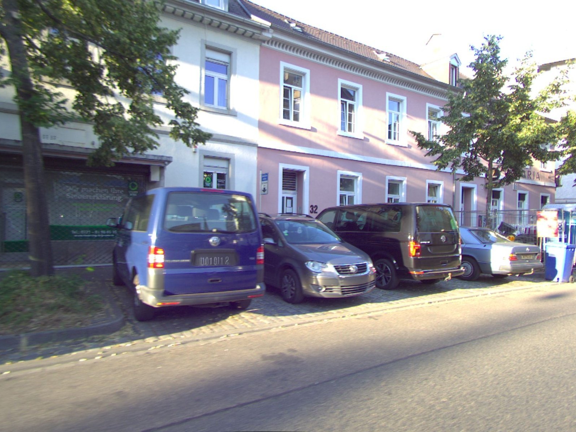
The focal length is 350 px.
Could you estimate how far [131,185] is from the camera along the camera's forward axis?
10.8m

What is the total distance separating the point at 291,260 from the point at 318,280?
2.11 ft

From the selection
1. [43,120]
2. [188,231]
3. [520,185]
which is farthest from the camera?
[520,185]

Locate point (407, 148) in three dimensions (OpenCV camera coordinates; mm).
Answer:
(5949, -3256, 18079)

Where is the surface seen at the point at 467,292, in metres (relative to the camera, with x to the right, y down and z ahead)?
(3.93, 1.61, 8.00)

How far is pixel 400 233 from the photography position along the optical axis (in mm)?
7596

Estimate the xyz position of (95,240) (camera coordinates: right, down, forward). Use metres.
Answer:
(-5.78, 0.69, 10.31)

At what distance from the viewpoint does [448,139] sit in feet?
44.2

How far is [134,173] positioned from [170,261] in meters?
7.25

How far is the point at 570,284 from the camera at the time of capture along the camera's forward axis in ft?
30.8

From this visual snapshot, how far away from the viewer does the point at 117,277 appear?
25.0ft

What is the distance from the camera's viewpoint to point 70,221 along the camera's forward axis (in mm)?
10043

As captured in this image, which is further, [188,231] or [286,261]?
[286,261]

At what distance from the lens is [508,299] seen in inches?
289

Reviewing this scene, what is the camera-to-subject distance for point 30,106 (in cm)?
554

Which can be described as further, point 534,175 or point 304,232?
point 534,175

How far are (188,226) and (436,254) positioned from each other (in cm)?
563

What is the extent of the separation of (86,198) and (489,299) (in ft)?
36.7

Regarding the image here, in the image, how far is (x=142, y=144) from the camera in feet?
24.7

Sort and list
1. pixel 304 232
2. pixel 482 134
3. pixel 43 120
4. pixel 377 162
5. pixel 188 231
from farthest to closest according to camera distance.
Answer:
1. pixel 377 162
2. pixel 482 134
3. pixel 304 232
4. pixel 43 120
5. pixel 188 231

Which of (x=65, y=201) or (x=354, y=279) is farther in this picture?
(x=65, y=201)

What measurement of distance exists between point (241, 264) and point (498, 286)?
6.77m

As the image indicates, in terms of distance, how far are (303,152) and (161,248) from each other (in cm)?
1055
